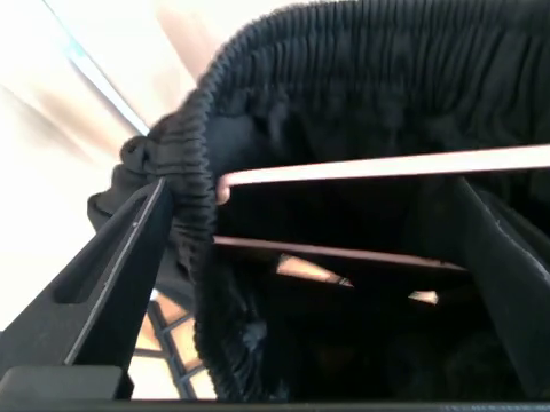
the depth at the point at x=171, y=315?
1.279 metres or so.
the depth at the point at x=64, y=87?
0.575 metres or so.
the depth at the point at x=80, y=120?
0.644 metres or so.
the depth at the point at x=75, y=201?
0.779 metres or so.
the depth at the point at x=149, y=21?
0.575 metres or so.
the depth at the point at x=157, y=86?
0.654 metres or so.
